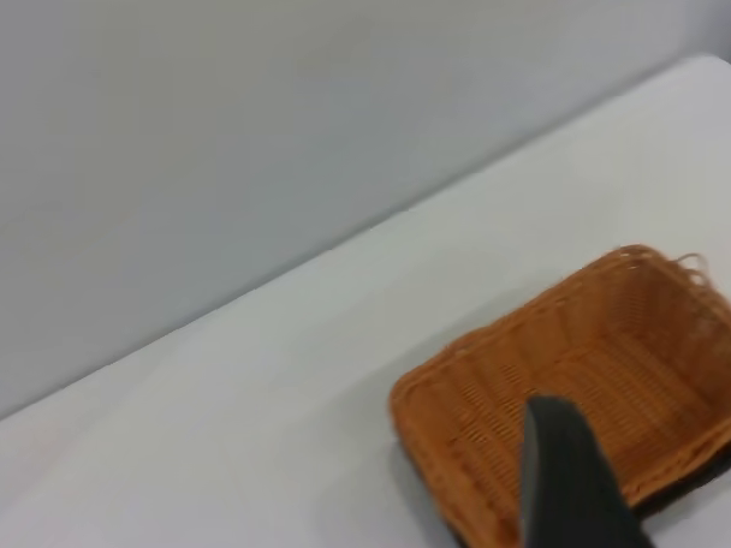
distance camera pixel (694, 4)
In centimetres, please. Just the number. 95.5
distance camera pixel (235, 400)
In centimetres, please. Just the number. 81.4
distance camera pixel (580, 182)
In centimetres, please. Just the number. 93.6
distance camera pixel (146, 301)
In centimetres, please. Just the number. 82.3
